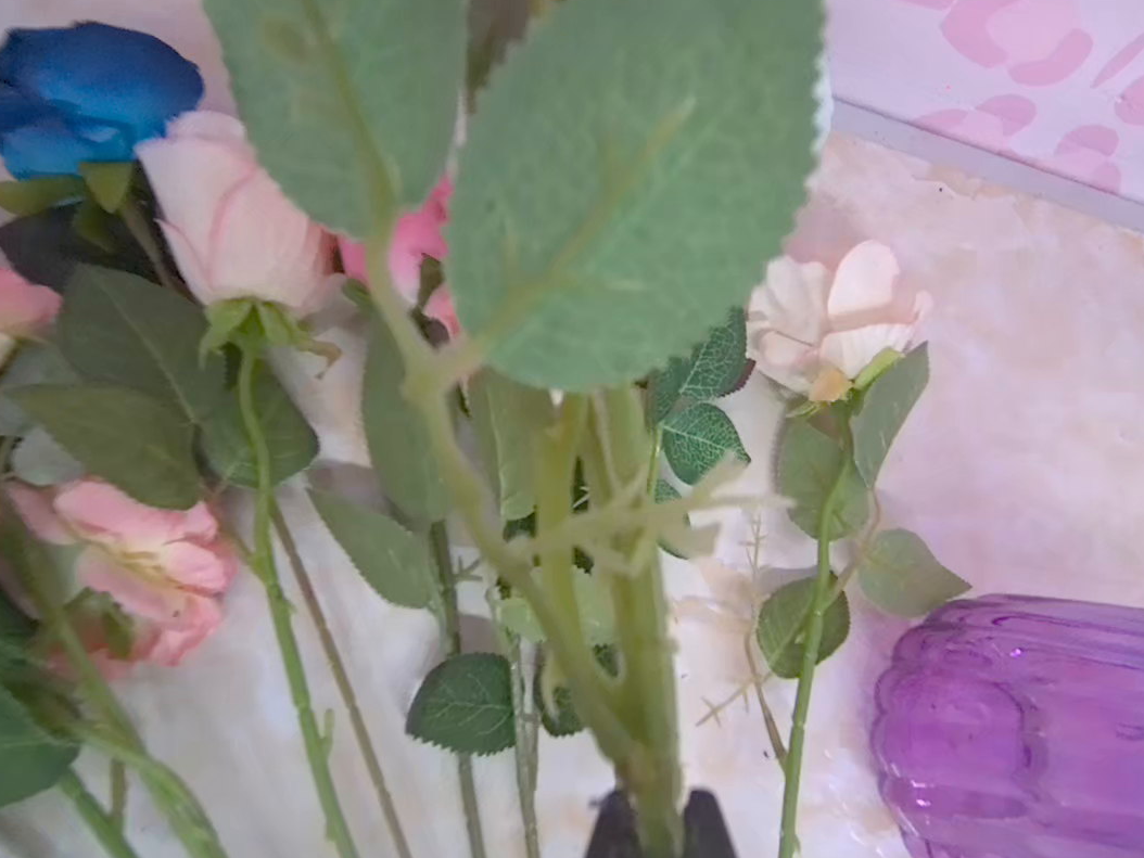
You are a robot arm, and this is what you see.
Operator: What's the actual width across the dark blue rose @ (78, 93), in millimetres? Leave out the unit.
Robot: 59
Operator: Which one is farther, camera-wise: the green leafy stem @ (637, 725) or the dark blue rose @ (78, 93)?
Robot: dark blue rose
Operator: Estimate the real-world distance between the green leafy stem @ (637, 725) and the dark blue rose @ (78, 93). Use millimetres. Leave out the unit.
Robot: 265
